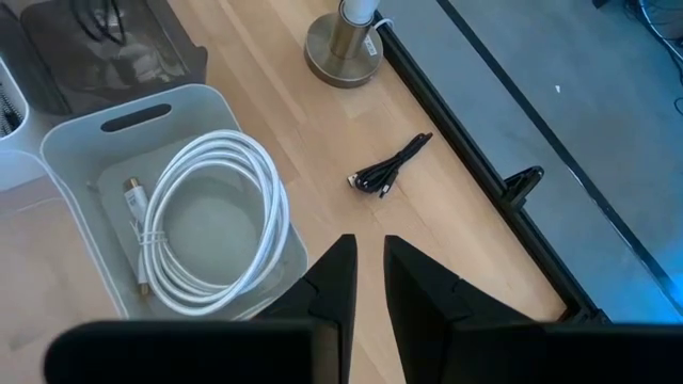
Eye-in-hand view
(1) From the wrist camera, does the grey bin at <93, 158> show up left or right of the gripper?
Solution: left
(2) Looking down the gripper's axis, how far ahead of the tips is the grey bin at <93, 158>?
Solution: about 19 centimetres
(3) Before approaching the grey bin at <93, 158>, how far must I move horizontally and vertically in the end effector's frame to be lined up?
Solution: left 22 centimetres, then down 2 centimetres
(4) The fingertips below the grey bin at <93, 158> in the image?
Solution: yes
